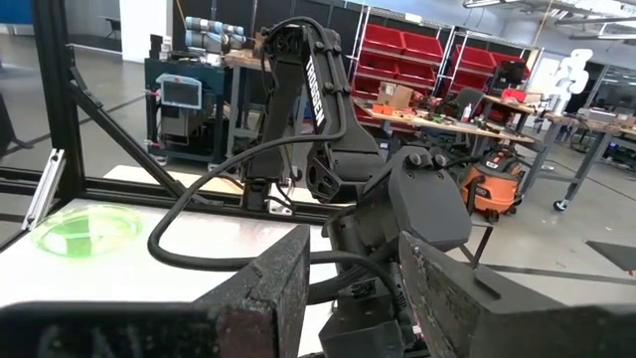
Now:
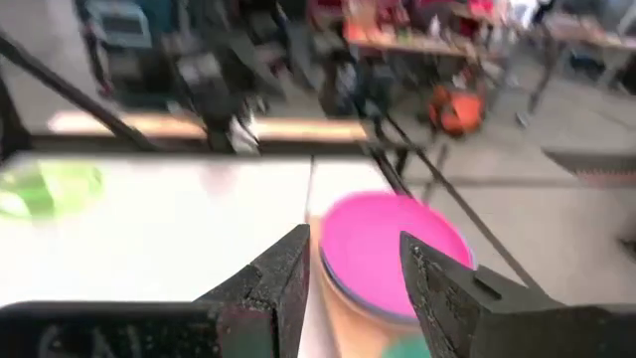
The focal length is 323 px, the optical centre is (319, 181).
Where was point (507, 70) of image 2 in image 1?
[540, 154]
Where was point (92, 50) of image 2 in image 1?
[152, 112]
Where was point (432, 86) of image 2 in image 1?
[464, 165]
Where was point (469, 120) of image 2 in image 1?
[503, 202]
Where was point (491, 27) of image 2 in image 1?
[523, 113]
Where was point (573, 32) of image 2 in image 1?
[609, 123]
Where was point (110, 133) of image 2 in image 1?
[158, 185]
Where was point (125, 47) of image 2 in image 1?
[180, 111]
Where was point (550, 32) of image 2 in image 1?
[584, 122]
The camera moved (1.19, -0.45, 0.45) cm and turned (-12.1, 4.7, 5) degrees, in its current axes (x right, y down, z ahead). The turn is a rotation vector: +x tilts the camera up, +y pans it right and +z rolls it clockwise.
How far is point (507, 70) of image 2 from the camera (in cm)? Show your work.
Match in image 1: (540, 154)
Lens distortion: small
With the camera's turn undone = (540, 154) rotated by (12.1, -4.7, -5) degrees = (506, 68)
Disparity in y = 68 - 70 = -2 px, too small to triangulate
Depth ≈ 311.2 cm
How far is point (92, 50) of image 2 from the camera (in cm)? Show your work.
Match in image 1: (152, 112)
Lens distortion: small
With the camera's turn undone = (152, 112) rotated by (12.1, -4.7, -5) degrees = (94, 49)
Disparity in x = 94 - 92 = 2 px, too small to triangulate
Depth ≈ 230.9 cm
